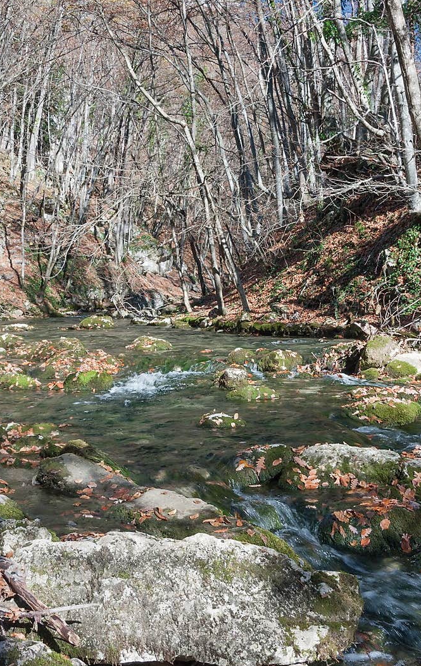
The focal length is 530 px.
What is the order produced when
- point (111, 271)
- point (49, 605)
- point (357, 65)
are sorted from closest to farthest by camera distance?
point (49, 605) < point (357, 65) < point (111, 271)

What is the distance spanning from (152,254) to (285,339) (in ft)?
78.9

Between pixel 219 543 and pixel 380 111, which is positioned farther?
pixel 380 111

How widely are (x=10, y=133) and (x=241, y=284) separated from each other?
65.8ft

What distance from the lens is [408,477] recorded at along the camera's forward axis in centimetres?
528

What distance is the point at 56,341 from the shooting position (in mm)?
13993

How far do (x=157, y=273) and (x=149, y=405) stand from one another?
95.7 ft

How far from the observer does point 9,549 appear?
349 cm

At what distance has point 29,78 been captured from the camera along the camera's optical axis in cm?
2496

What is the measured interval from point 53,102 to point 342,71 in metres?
21.9

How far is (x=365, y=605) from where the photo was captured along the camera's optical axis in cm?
386

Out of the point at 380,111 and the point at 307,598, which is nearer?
the point at 307,598

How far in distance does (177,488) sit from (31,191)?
3059cm

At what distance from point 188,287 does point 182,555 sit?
35.8 metres

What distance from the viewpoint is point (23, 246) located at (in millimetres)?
26139

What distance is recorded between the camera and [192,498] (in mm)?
5072

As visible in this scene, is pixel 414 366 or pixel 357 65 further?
pixel 357 65

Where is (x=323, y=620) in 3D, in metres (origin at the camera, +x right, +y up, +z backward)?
(0.74, -1.87, -3.29)

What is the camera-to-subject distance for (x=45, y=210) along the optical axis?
32531mm

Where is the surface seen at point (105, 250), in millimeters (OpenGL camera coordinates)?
(-6642, 5165, -34108)

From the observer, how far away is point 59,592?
320 centimetres

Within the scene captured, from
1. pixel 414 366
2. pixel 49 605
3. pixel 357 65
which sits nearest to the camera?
pixel 49 605

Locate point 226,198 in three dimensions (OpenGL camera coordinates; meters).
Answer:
(0.88, 7.11, -28.66)
